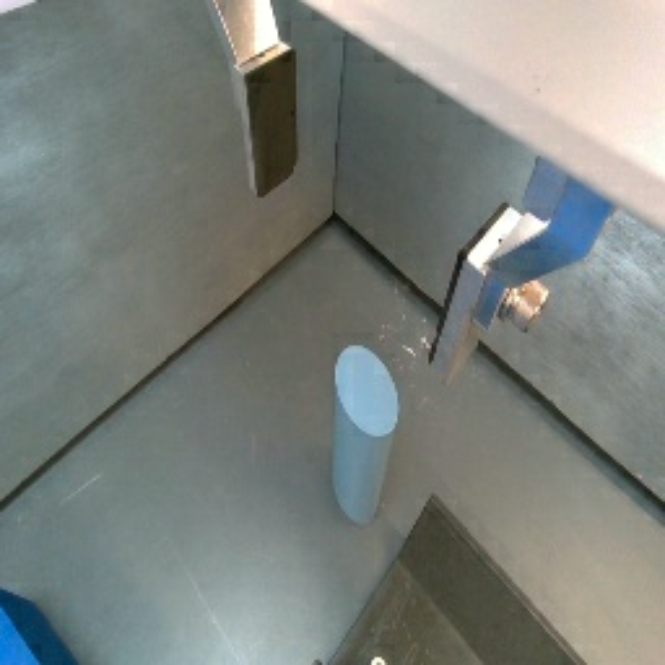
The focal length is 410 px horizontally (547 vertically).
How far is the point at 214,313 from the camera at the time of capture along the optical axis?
0.356 m

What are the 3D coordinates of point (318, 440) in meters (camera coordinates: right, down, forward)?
(-0.005, 0.060, 0.309)

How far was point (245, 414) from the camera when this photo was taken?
319mm

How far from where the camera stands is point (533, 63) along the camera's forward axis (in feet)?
0.216

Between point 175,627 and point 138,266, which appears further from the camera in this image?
point 138,266

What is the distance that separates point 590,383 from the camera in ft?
0.983

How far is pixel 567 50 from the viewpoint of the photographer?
0.064m

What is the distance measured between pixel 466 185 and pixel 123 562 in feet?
1.098

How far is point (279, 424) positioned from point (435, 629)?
14.9 centimetres

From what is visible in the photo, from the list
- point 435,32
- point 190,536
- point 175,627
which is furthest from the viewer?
point 190,536

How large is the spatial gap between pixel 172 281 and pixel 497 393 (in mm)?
274

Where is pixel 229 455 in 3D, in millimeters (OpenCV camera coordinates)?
(-71, 67, 303)

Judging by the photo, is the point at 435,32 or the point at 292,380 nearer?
the point at 435,32

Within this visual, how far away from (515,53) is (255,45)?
0.072m

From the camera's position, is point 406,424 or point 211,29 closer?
point 406,424

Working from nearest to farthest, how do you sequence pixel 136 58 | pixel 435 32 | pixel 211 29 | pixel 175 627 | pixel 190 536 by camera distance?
pixel 435 32, pixel 175 627, pixel 190 536, pixel 136 58, pixel 211 29

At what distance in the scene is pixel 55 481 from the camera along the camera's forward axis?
0.964ft

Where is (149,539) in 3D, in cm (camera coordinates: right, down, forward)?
(-12.0, 10.4, 27.6)

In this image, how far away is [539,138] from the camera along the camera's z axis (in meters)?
0.068

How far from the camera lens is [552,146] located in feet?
0.220

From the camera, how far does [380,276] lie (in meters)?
0.384

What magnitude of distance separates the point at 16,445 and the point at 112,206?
14.5cm

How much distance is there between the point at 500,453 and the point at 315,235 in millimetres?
227
